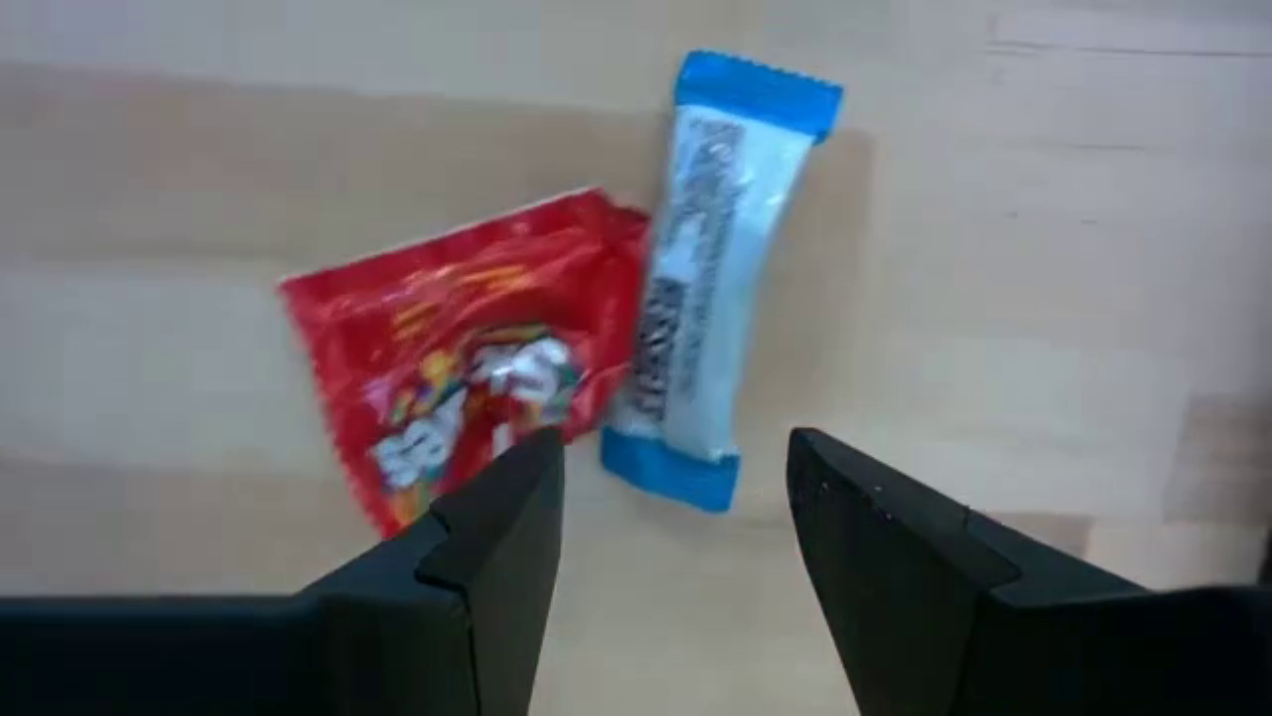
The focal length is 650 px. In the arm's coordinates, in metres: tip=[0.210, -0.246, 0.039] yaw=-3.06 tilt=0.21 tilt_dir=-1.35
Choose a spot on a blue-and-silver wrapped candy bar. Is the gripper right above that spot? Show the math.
Blue-and-silver wrapped candy bar: at (712, 301)
Going straight down, the gripper lands at: (687, 422)
Offset right in the picture ~ 0.004 m
Offset up in the picture ~ 0.026 m
Picture right, in the arm's axes = (cos(yaw), sin(yaw)) = (cos(-3.06), sin(-3.06)) = (-0.997, -0.082)
Picture up, in the arm's axes = (-sin(yaw), cos(yaw)) = (0.082, -0.997)
Move = offset right * picture right + offset up * picture up = 0.004 * (-0.997, -0.082) + 0.026 * (0.082, -0.997) = (-0.002, -0.026) m
New position = tip + move = (0.210, -0.246) + (-0.002, -0.026) = (0.208, -0.272) m
Distance to move = sqrt((-0.002)**2 + (-0.026)**2) = 0.026 m
Lined up (within 0.02 m)? 0.026 >= 0.02, so no
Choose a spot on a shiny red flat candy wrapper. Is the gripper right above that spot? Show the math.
Shiny red flat candy wrapper: at (468, 368)
Going straight down, the gripper lands at: (687, 422)
Offset right in the picture ~ -0.046 m
Offset up in the picture ~ 0.011 m
Picture right, in the arm's axes = (cos(yaw), sin(yaw)) = (cos(-3.06), sin(-3.06)) = (-0.997, -0.082)
Picture up, in the arm's axes = (-sin(yaw), cos(yaw)) = (0.082, -0.997)
Move = offset right * picture right + offset up * picture up = -0.046 * (-0.997, -0.082) + 0.011 * (0.082, -0.997) = (0.047, -0.007) m
New position = tip + move = (0.210, -0.246) + (0.047, -0.007) = (0.257, -0.253) m
Distance to move = sqrt(0.047**2 + (-0.007)**2) = 0.048 m
Lined up (within 0.02 m)? 0.048 >= 0.02, so no
